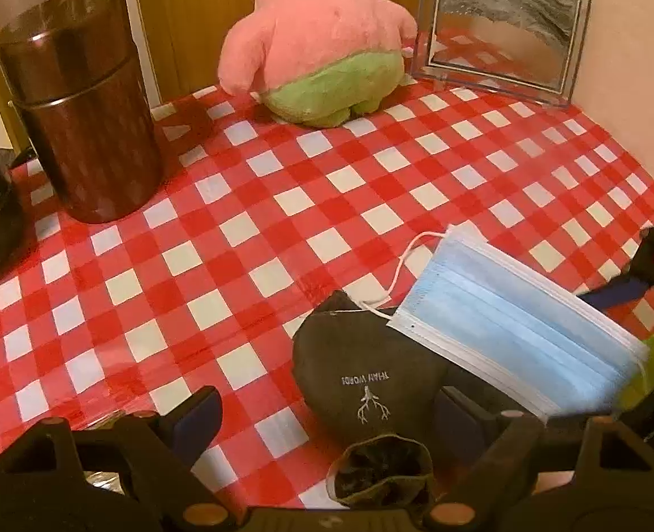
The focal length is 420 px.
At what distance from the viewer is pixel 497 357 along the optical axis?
25.6cm

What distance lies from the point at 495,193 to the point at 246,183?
9.25 inches

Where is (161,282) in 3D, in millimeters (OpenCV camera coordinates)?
(-131, 12, 316)

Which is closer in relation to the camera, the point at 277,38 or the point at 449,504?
the point at 449,504

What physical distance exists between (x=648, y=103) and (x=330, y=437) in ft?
1.75

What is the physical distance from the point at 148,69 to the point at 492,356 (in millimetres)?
444

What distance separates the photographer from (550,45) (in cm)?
41.9

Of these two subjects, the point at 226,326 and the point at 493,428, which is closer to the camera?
the point at 493,428

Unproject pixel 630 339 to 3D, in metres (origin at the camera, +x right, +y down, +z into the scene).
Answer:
(0.197, 0.044, 0.220)

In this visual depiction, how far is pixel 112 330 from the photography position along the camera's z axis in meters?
0.29

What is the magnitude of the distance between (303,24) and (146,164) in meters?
0.19

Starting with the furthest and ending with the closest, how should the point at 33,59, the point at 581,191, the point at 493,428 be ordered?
the point at 581,191, the point at 33,59, the point at 493,428

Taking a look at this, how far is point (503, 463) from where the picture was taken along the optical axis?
0.07 metres

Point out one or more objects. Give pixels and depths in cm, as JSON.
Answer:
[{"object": "pink starfish plush", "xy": [318, 40], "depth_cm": 33.5}, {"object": "brown tin", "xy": [86, 108], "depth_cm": 26.3}, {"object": "dark sock", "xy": [368, 380], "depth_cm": 26.0}, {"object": "blue face mask", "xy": [515, 323], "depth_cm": 26.7}, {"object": "red checked tablecloth", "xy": [239, 227], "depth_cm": 34.7}]

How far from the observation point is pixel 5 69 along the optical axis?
0.717 feet

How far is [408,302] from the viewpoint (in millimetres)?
286

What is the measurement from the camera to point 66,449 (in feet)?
0.23

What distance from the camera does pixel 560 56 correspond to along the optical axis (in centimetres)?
42.5
